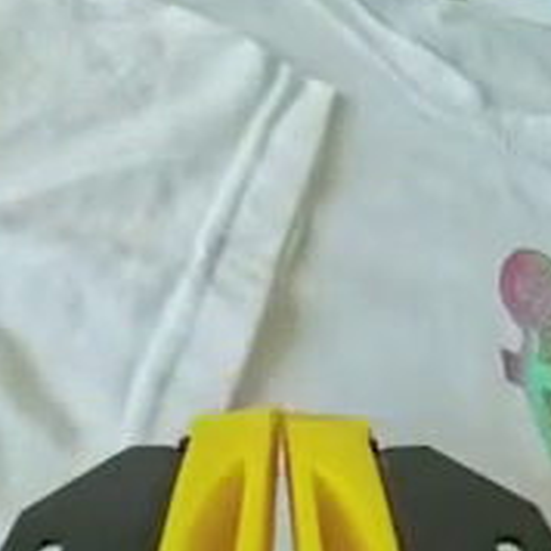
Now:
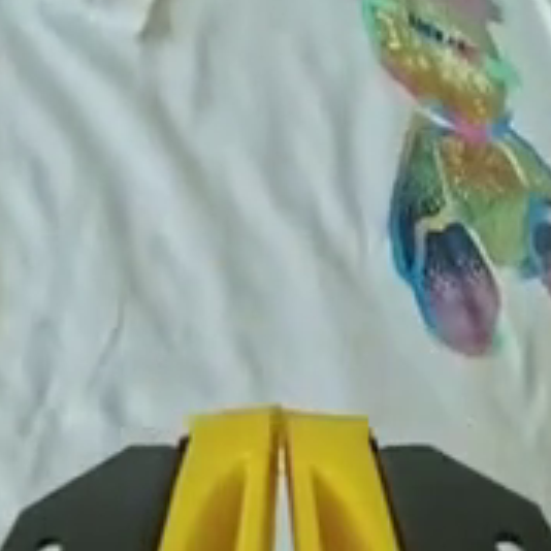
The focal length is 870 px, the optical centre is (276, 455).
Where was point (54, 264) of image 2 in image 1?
out of view
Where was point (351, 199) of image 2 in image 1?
out of view
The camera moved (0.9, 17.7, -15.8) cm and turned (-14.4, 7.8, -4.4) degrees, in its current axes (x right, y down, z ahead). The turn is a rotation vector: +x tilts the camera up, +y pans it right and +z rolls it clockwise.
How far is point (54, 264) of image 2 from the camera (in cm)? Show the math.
In image 1: out of view, so can't triangulate
Estimated depth ≈ 34.1 cm
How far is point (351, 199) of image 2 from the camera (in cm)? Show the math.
In image 1: out of view, so can't triangulate
Estimated depth ≈ 44.5 cm
